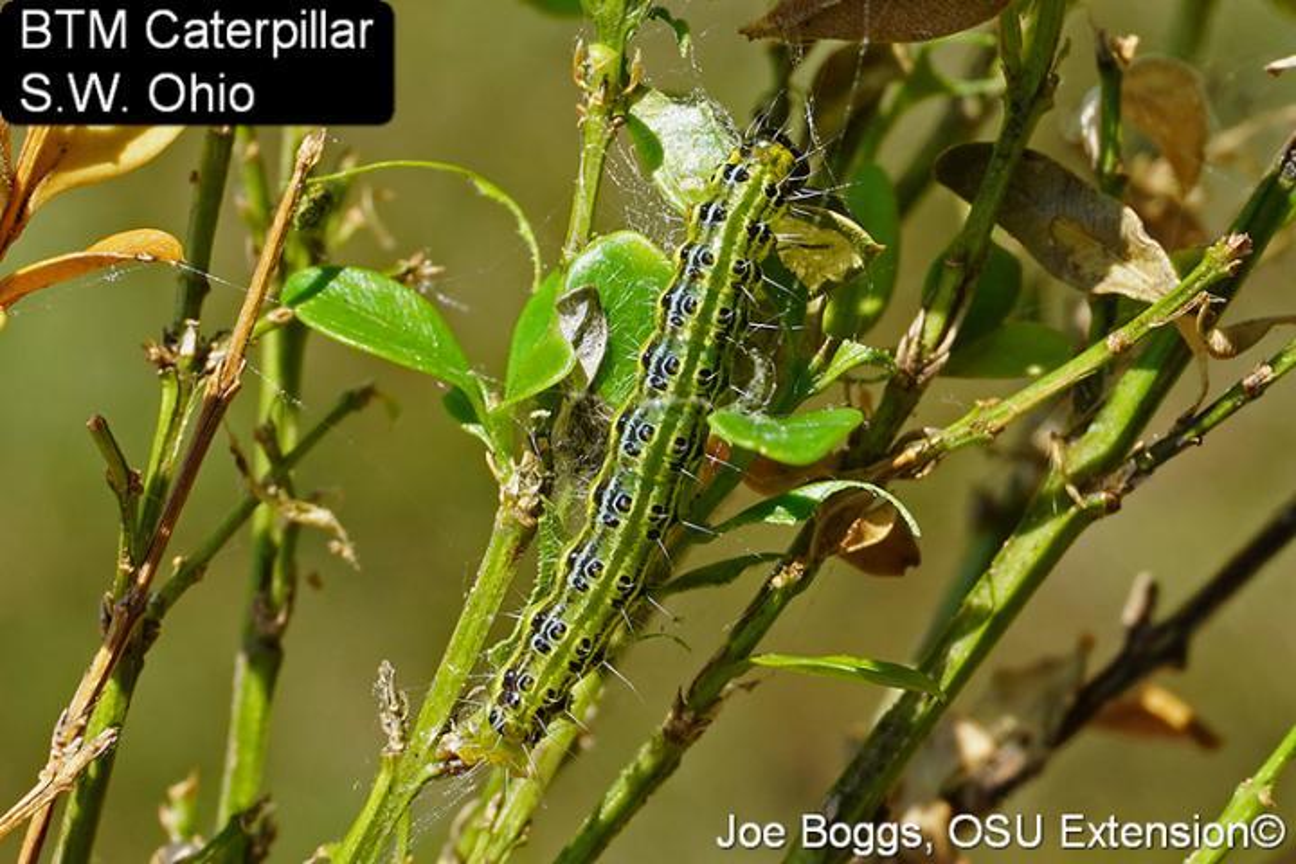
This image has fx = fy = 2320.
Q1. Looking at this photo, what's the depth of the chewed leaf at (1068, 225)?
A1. 13.3 centimeters

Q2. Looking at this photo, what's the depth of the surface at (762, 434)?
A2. 11.2 centimeters

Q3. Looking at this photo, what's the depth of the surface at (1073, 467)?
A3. 13.2 centimeters

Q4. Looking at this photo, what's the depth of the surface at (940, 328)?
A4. 13.0 centimeters

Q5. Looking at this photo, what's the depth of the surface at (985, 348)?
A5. 13.6 centimeters

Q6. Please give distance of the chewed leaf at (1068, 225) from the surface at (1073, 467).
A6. 1.4 centimeters

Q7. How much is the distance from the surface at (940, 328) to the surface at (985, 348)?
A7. 0.7 centimeters

